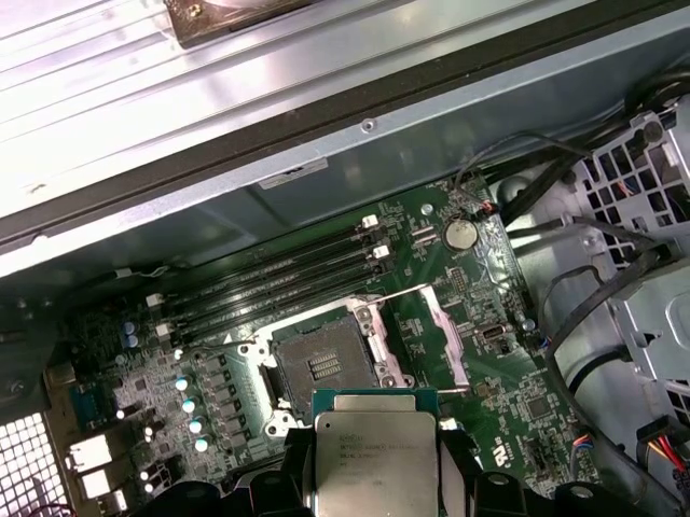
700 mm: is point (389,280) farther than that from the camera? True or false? false
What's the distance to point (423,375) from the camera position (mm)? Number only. 280
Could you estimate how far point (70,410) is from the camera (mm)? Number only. 269
